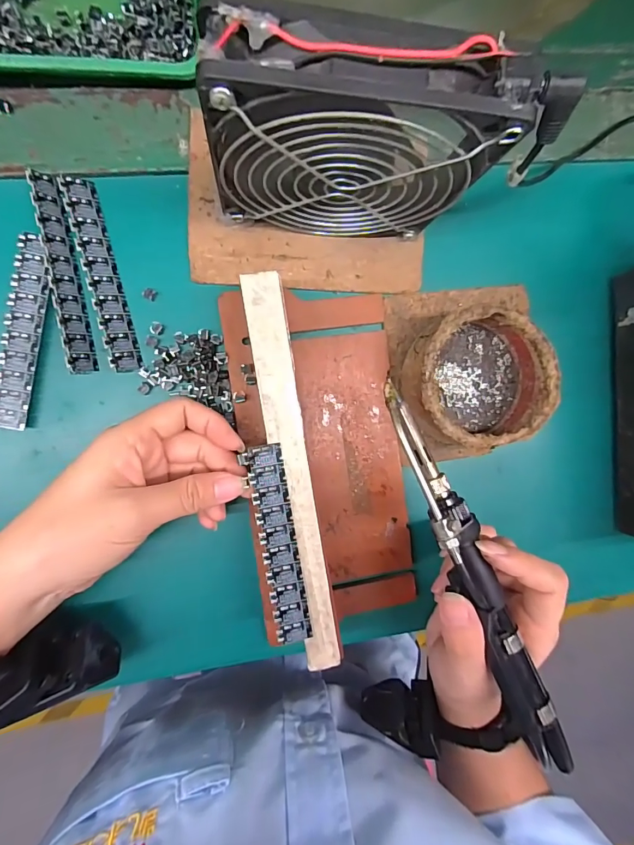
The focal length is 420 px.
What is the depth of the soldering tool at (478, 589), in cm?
20.5
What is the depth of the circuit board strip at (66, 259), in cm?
23.4
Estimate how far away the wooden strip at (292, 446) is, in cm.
22.7
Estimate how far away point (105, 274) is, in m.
0.23
